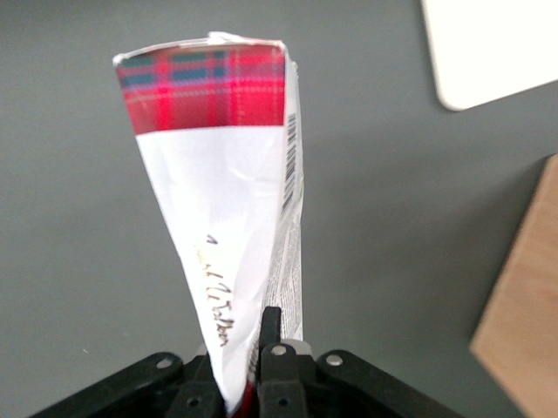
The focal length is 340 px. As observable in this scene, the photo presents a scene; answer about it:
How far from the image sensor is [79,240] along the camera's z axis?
0.53 m

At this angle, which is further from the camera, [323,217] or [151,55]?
[323,217]

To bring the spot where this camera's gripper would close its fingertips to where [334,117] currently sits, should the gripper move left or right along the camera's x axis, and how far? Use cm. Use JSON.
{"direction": "right", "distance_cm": 8.7}

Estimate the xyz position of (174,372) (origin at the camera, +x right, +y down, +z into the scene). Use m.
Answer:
(-0.033, 0.050, 0.106)

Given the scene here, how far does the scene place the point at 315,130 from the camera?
48.6 centimetres

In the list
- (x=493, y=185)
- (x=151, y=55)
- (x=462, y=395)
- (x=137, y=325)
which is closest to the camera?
(x=151, y=55)

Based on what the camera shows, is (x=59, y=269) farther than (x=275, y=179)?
Yes

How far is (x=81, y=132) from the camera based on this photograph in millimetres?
480

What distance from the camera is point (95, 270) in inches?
21.40

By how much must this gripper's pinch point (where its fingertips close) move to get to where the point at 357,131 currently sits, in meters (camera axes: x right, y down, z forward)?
(0.121, -0.170, 0.324)

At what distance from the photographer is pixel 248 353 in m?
0.09

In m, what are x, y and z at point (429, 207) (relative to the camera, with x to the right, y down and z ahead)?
(0.230, -0.009, 0.524)

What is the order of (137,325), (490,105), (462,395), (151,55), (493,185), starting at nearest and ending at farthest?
(151,55) → (490,105) → (493,185) → (137,325) → (462,395)

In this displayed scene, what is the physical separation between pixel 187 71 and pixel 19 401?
80.2 centimetres

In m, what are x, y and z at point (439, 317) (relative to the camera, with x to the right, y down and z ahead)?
(0.275, 0.180, 0.583)

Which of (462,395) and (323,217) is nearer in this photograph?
(323,217)

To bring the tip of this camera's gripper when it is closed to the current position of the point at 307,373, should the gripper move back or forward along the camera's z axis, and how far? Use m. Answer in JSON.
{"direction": "back", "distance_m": 0.053}

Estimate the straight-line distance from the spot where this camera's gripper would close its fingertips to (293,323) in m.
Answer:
0.04

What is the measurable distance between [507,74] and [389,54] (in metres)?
0.17

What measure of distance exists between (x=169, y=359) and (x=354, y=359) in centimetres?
6.0

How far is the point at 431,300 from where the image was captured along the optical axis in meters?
0.57

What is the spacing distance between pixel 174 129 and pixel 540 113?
1.916ft

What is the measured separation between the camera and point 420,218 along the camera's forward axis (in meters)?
0.53

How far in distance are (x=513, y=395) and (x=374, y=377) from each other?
21.21 inches

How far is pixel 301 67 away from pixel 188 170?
1.406 feet

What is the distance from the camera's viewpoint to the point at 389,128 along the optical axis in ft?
1.60

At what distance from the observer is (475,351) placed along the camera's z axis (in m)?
0.58
